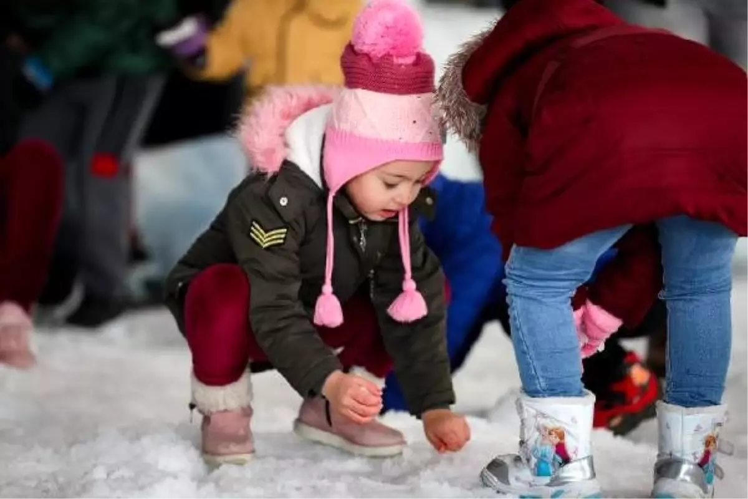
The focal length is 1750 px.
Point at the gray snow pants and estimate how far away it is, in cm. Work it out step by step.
Location: (97, 169)
Edge pixels: (95, 295), (97, 77)
Span in pixels = √((97 − 95)² + (295 − 77)²) = 218 px
Real span ≈ 55.8 cm
Depth = focal length × real span / span in pixels = 1750 × 55.8 / 218 = 447.9 cm
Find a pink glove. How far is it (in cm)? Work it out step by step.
Location: (594, 329)
Edge pixels: (586, 357), (599, 307)
Span in pixels = √((599 − 586)² + (357 − 307)²) = 52 px
Real span ≈ 8.3 cm
Depth = focal length × real span / span in pixels = 1750 × 8.3 / 52 = 279.3 cm
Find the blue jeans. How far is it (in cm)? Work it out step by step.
Location: (680, 292)
Edge pixels: (509, 317), (729, 301)
Span in pixels = √((729 − 509)² + (317 − 301)²) = 221 px
Real span ≈ 33.0 cm
Depth = focal length × real span / span in pixels = 1750 × 33.0 / 221 = 261.3 cm
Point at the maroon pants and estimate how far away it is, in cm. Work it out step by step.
Location: (236, 336)
Edge pixels: (186, 319), (383, 343)
Span in pixels = √((383 − 186)² + (343 − 319)²) = 198 px
Real span ≈ 33.1 cm
Depth = focal length × real span / span in pixels = 1750 × 33.1 / 198 = 292.6 cm
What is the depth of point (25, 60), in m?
4.315
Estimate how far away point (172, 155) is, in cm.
534.3
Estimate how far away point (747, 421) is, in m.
3.357
